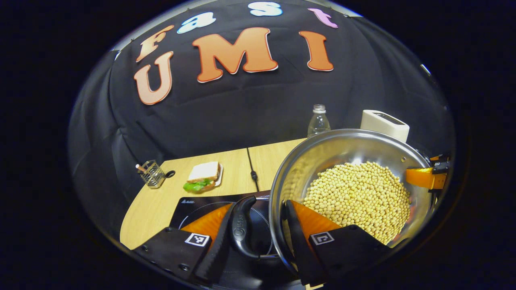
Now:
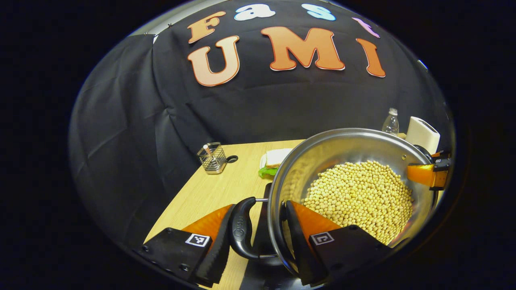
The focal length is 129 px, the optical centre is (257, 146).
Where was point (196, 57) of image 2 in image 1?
[140, 76]
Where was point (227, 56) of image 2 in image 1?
[162, 73]
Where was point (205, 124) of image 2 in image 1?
[152, 140]
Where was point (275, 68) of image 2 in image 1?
[202, 80]
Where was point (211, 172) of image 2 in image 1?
[152, 187]
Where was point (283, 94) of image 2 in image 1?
[211, 105]
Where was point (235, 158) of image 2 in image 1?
[173, 172]
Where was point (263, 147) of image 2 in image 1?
[199, 160]
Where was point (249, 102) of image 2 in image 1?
[182, 116]
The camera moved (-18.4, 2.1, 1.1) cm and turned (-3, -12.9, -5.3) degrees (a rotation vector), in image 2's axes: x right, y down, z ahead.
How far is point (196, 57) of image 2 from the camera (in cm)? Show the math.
Same point in image 1: (140, 76)
Lens distortion: too large to triangulate
Estimated depth ≈ 47.4 cm
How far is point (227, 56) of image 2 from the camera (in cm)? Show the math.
Same point in image 1: (162, 73)
Lens distortion: too large to triangulate
Estimated depth ≈ 46.5 cm
